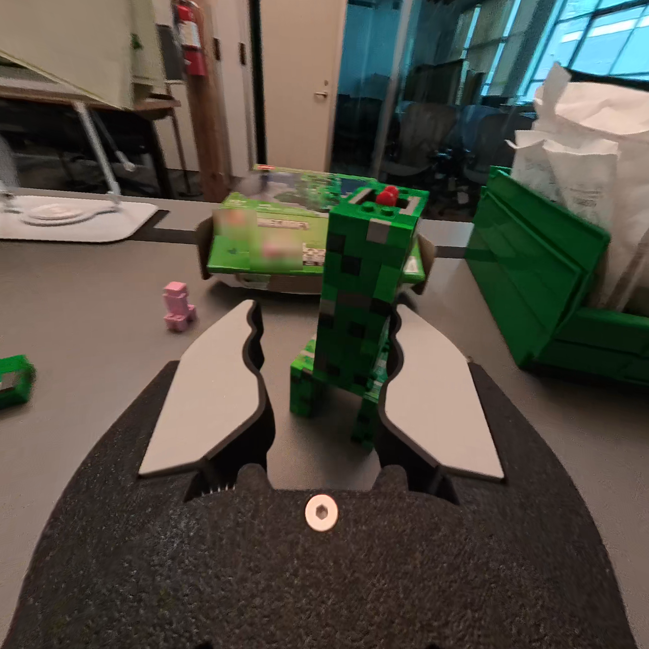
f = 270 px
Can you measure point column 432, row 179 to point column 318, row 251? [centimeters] 311 cm.
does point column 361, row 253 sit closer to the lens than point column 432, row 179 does Yes.
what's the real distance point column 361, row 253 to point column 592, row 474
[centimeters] 22 cm.
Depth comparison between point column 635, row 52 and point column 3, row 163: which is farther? Point column 635, row 52.
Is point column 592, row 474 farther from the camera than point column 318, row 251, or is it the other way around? Point column 318, row 251.
